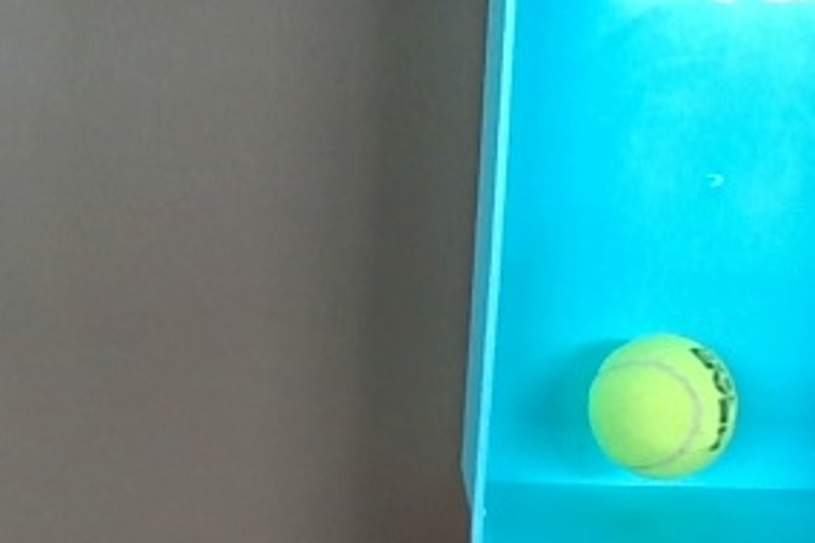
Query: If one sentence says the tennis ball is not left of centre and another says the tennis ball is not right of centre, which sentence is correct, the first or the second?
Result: the first
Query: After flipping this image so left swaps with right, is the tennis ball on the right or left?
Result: left
